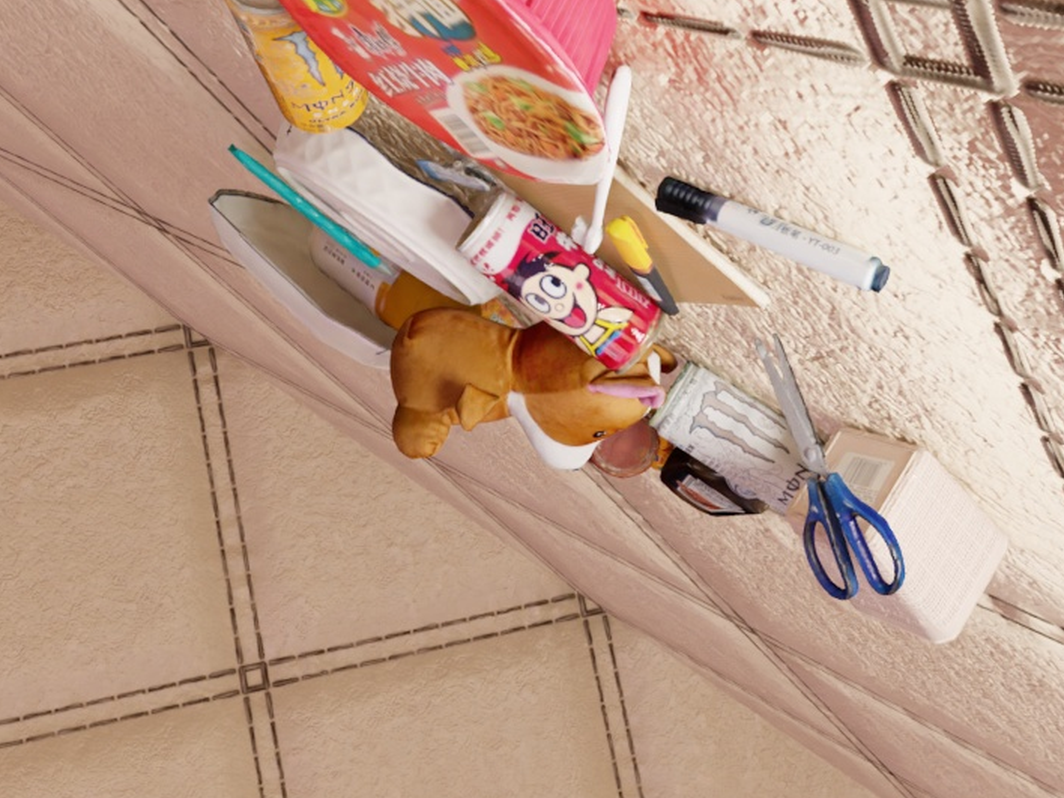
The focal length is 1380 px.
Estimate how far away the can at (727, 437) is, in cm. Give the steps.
Opposite edges: (666, 391), (803, 483)
Physical size ≈ 11.7 cm
Size in the image = sqrt((803 - 666)^2 + (483 - 391)^2) = 165 px
Depth = focal length * physical size / size in the image = 1380 * 11.7 / 165 = 97.9 cm
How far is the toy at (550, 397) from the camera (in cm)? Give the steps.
Opposite edges: (390, 379), (663, 399)
Physical size ≈ 19.1 cm
Size in the image = sqrt((663 - 390)^2 + (399 - 379)^2) = 274 px
Depth = focal length * physical size / size in the image = 1380 * 19.1 / 274 = 96.2 cm
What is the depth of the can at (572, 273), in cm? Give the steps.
Opposite edges: (476, 219), (648, 348)
Physical size ≈ 13.6 cm
Size in the image = sqrt((648 - 476)^2 + (348 - 219)^2) = 215 px
Depth = focal length * physical size / size in the image = 1380 * 13.6 / 215 = 87.3 cm
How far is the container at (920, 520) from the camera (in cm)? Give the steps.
Opposite edges: (917, 446), (917, 636)
Physical size ≈ 12.4 cm
Size in the image = 636 - 446 = 190 px
Depth = focal length * physical size / size in the image = 1380 * 12.4 / 190 = 90.1 cm
